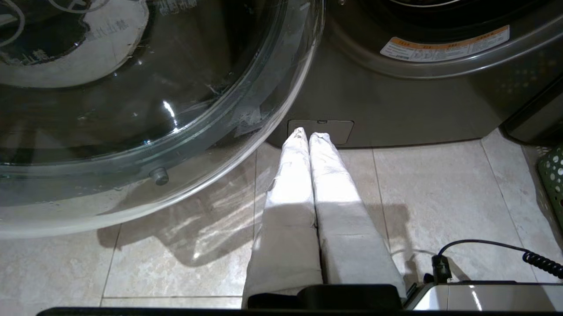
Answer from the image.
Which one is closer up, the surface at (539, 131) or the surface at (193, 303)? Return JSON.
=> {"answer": "surface at (193, 303)"}
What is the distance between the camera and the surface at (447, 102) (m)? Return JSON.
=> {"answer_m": 0.660}
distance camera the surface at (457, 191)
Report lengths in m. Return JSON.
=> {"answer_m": 0.771}
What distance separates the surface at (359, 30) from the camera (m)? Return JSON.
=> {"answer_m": 0.513}
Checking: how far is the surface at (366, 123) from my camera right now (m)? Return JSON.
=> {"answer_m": 0.708}
